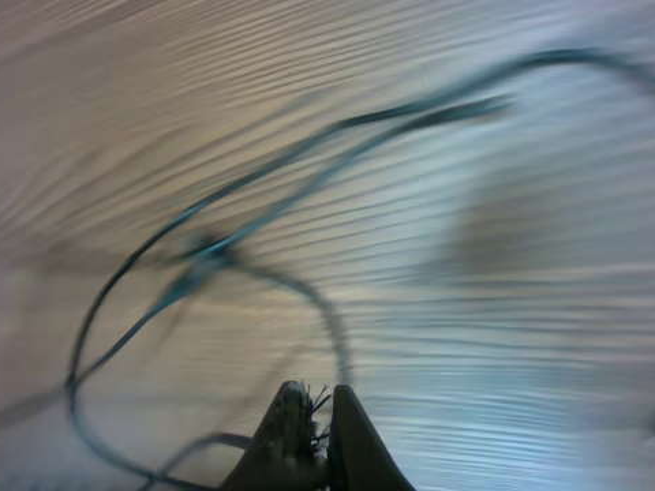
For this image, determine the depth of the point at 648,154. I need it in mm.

The point at 648,154 sits about 210 millimeters away.

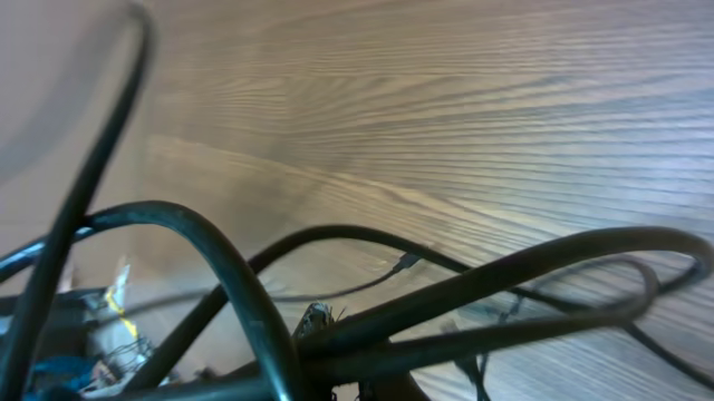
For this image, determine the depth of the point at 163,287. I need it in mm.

The point at 163,287 sits about 730 millimeters away.

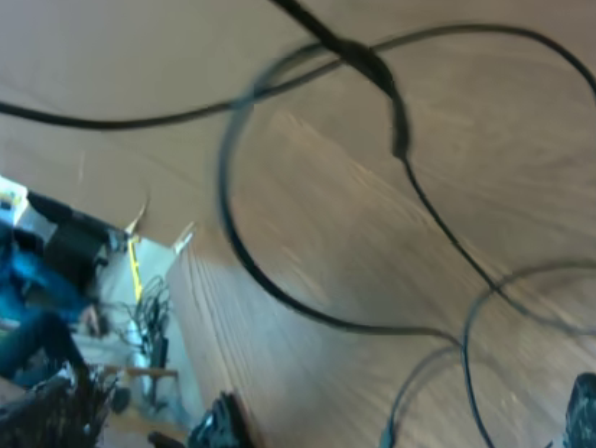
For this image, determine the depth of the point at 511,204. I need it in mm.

The point at 511,204 sits about 459 millimeters away.

